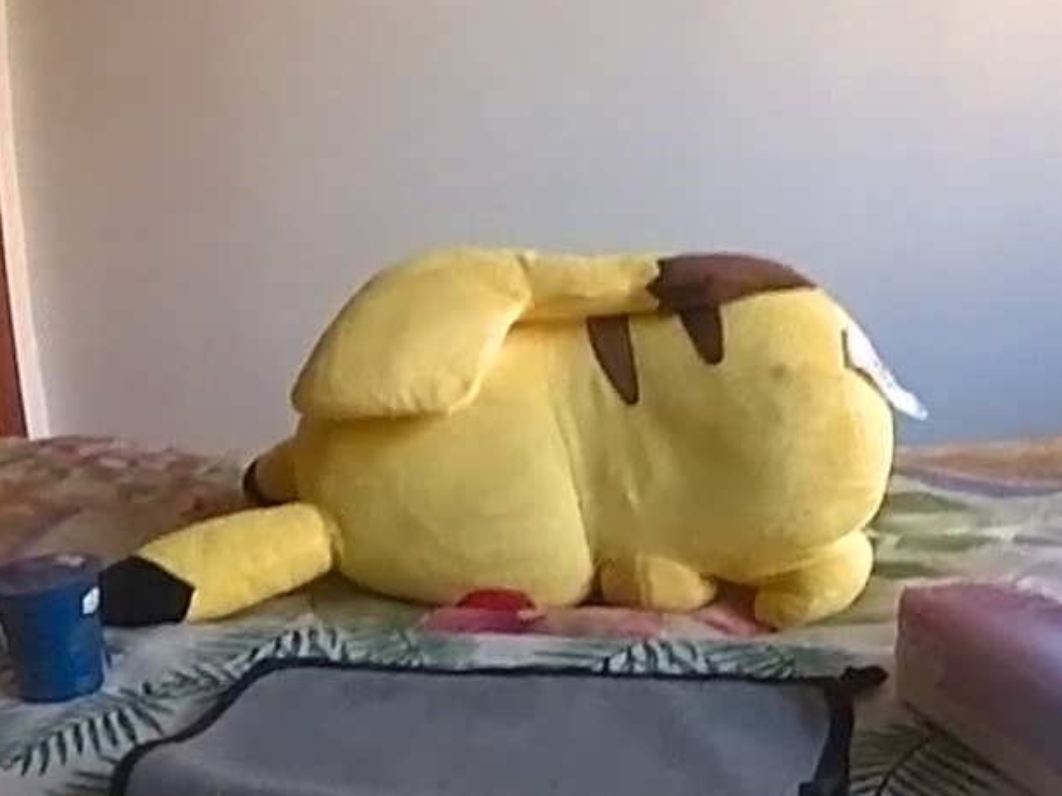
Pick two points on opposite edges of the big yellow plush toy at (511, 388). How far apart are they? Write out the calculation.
Physical span ≈ 20.7 cm
Endpoints: (510, 590), (512, 252)
Apparent span = √((512 − 510)² + (590 − 252)²) = 338 px
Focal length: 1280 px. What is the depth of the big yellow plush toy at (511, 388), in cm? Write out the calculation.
Depth = focal length × physical span ÷ apparent span = 1280 × 20.7 ÷ 338 = 78.4 cm
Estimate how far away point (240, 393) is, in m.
1.89
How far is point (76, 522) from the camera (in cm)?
89.9
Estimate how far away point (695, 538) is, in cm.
74.8
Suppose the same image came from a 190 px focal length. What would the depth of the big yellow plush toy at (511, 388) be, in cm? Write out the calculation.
Depth = focal length × physical span ÷ apparent span = 190 × 20.7 ÷ 338 = 11.6 cm
